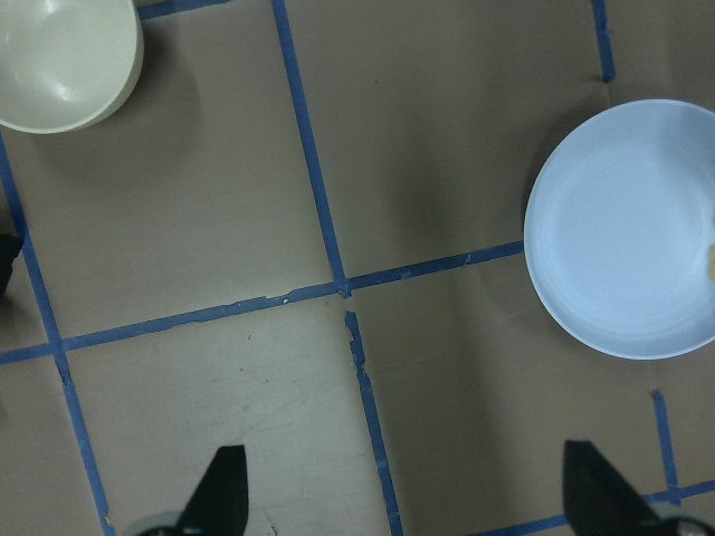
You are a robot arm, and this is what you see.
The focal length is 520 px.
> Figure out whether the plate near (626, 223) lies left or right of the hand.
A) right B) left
A) right
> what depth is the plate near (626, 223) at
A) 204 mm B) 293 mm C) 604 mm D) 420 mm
D) 420 mm
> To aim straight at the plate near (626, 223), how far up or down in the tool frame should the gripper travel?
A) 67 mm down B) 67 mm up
B) 67 mm up
